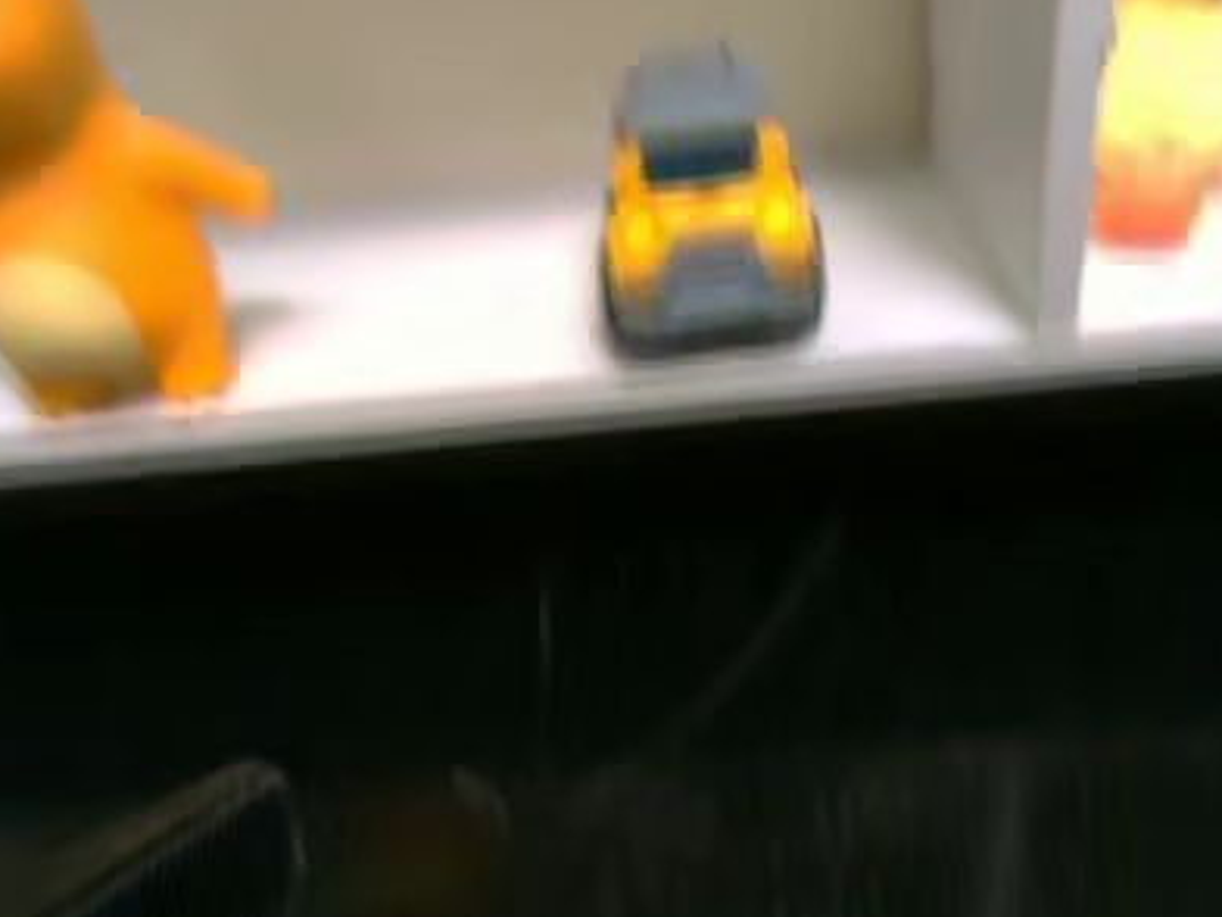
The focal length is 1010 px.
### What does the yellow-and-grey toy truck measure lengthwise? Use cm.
8.8 cm.

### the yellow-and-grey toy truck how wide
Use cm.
5.5 cm.

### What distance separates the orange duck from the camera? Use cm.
26.7 cm.

